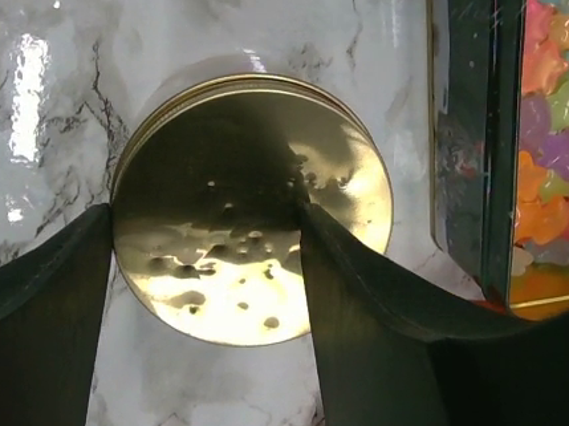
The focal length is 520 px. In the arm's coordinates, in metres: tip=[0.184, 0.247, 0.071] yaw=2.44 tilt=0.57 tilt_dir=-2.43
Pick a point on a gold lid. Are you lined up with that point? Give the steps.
Gold lid: pixel (214, 175)
Where the gripper would land: (206, 217)
Error right in the picture ≈ 0.003 m
Error up in the picture ≈ 0.014 m
Picture right, in the arm's axes = (cos(yaw), sin(yaw)) = (cos(2.44), sin(2.44)) = (-0.764, 0.645)
Picture up, in the arm's axes = (-sin(yaw), cos(yaw)) = (-0.645, -0.764)
Move = error right · picture right + error up · picture up = 0.003 · (-0.764, 0.645) + 0.014 · (-0.645, -0.764) = (-0.011, -0.009) m
Goal = tip + move = (0.184, 0.247) + (-0.011, -0.009) = (0.173, 0.238) m
Distance to move = √((-0.011)² + (-0.009)²) = 0.014 m
Lined up (within 0.02 m)? 0.014 < 0.02, so yes
